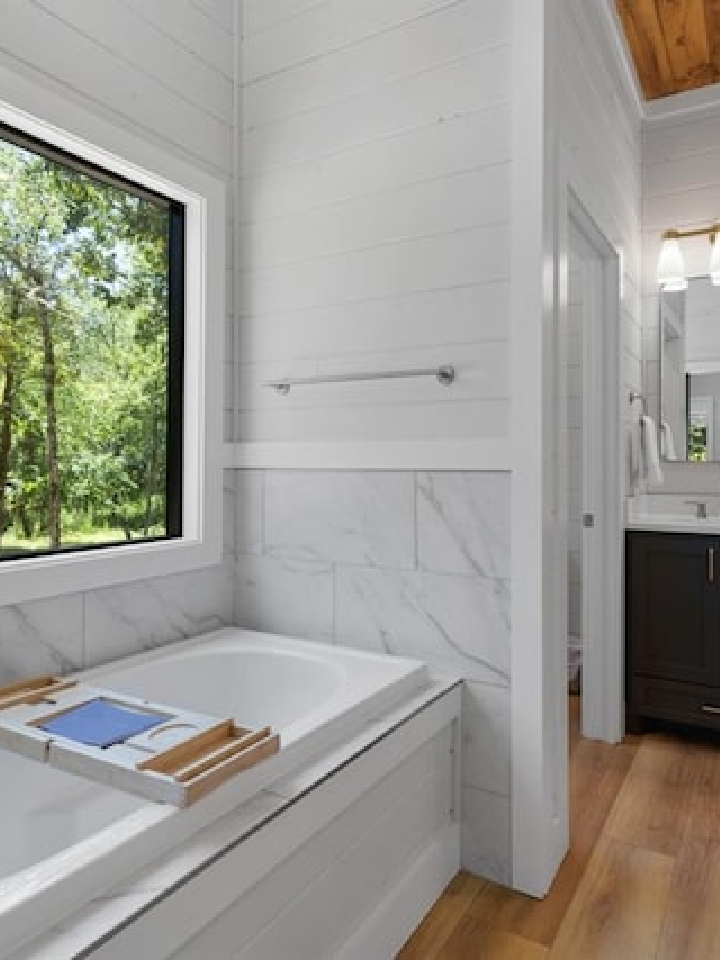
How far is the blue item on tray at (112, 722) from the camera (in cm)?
143.6
